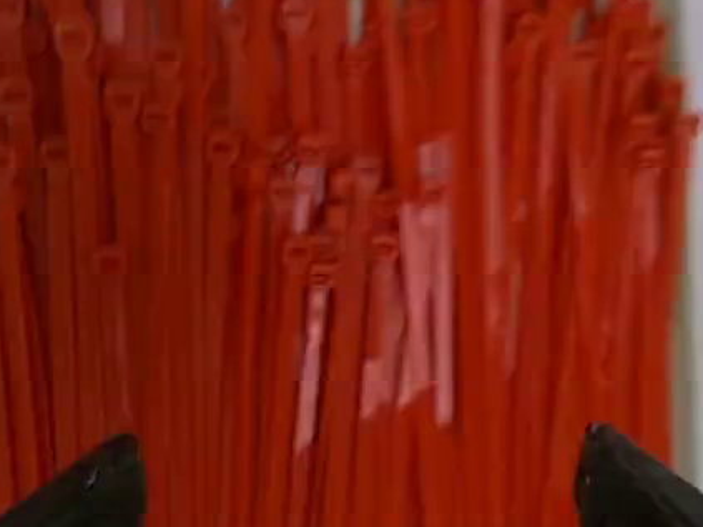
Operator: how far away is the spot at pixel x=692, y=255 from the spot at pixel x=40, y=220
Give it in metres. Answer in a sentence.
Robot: The vector from the spot at pixel x=40, y=220 to the spot at pixel x=692, y=255 has a length of 0.226 metres.
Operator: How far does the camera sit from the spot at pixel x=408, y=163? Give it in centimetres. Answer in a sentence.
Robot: The spot at pixel x=408, y=163 is at a depth of 20.6 centimetres.
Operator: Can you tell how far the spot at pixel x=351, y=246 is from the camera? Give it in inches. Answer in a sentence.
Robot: The distance from the camera to the spot at pixel x=351, y=246 is 8.0 inches.
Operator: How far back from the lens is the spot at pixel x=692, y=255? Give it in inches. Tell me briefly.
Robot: The depth of the spot at pixel x=692, y=255 is 9.6 inches.
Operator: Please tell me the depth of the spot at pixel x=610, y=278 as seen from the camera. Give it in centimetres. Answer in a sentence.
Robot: From where the picture was taken, the spot at pixel x=610, y=278 is about 22.7 centimetres away.
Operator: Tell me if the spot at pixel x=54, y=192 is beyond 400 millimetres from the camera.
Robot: No.
